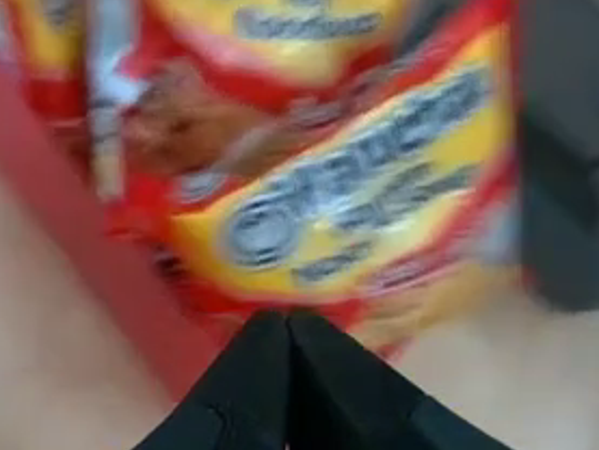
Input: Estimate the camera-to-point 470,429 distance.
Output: Around 7.0 centimetres.
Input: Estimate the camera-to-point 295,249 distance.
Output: Around 20.1 centimetres.
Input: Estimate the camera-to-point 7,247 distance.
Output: Around 26.2 centimetres.
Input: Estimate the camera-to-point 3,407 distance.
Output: Around 23.9 centimetres.
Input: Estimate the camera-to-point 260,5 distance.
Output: Around 19.9 centimetres.
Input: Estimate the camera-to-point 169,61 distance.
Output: Around 19.6 centimetres.
